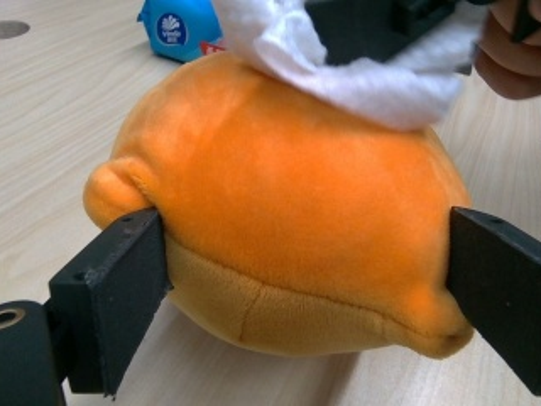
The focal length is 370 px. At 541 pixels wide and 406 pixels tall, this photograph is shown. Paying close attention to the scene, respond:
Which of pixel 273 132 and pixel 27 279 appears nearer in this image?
pixel 273 132

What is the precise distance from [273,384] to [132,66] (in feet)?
0.99

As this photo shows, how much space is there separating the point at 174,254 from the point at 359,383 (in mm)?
114

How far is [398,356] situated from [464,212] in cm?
10.7

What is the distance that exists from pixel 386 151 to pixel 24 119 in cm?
28.7

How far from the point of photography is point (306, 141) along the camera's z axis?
0.08m

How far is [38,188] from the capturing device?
22.6cm

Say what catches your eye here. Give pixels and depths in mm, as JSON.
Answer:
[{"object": "wipe", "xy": [354, 76], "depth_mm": 89}, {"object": "plush", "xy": [286, 185], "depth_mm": 81}]

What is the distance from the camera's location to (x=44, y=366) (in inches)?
1.91

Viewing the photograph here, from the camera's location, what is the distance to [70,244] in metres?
0.20

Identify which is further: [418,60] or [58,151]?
[58,151]

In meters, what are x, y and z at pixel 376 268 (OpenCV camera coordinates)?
(0.024, 0.015, 0.083)

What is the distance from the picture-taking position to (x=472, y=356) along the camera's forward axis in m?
0.17

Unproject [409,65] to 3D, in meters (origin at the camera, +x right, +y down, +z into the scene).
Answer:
(0.035, -0.035, 0.092)

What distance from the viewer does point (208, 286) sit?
0.09m

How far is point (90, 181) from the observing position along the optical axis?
9.3 cm

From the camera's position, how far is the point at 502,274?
7.5 cm

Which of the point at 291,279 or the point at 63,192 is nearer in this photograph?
the point at 291,279
